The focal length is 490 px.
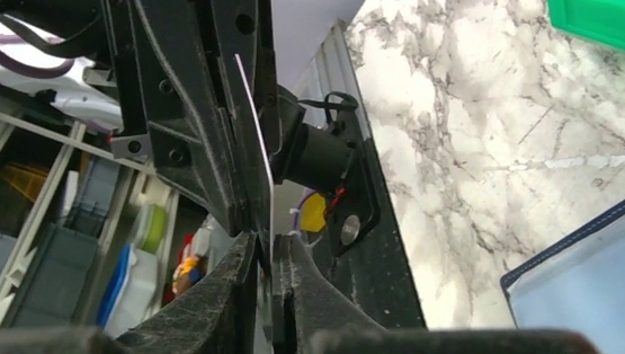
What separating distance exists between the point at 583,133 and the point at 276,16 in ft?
1.695

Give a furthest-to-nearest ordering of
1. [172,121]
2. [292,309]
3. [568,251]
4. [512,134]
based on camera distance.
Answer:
1. [512,134]
2. [568,251]
3. [172,121]
4. [292,309]

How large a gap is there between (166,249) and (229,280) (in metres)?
2.484

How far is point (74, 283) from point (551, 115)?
2248 millimetres

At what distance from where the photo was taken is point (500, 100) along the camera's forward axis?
0.357 m

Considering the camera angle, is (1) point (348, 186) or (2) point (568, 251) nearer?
(2) point (568, 251)

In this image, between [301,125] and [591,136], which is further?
[301,125]

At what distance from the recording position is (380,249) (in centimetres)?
42.7

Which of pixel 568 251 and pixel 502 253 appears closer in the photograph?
pixel 568 251

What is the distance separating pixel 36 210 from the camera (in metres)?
2.290

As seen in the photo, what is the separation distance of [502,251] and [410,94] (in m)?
0.209

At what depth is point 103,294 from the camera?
220.6 centimetres

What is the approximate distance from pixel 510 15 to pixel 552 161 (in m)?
0.141

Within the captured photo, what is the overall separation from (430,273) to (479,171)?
8.1 centimetres

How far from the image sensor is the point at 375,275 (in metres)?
0.419

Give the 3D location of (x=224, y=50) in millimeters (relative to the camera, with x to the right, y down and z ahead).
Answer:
(-33, -47, 181)

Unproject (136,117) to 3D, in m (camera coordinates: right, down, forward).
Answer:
(-0.080, -0.027, 0.219)

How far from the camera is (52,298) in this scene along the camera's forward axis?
6.668ft

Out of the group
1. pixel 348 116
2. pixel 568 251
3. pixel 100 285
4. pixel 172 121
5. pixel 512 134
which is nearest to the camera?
pixel 172 121

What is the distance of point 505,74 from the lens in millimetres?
363

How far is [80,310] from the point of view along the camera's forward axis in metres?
2.069

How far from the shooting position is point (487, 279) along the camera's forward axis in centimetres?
31.2

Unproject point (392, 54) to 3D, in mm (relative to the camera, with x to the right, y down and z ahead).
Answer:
(86, -132, 535)
